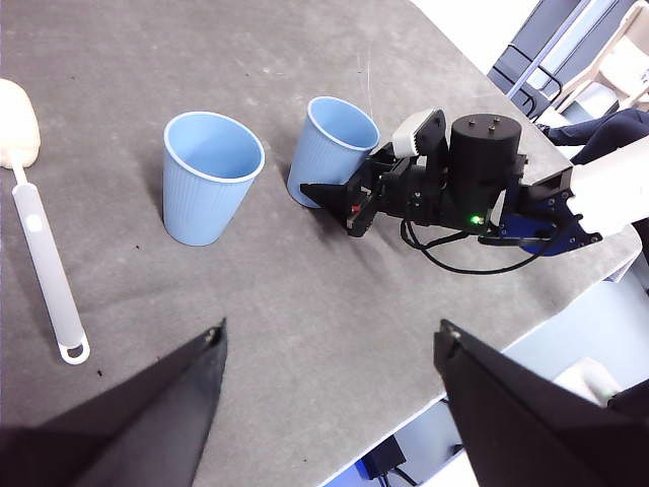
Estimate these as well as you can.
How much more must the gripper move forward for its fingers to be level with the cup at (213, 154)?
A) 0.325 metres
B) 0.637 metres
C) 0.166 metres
A
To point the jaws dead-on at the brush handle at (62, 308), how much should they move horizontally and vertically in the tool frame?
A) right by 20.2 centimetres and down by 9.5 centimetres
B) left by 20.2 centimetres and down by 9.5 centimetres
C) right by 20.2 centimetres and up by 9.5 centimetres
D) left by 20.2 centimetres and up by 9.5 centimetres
B
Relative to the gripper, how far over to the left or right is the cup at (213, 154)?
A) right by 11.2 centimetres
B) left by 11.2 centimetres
B
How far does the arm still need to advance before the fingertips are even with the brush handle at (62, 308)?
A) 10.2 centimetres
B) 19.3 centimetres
B
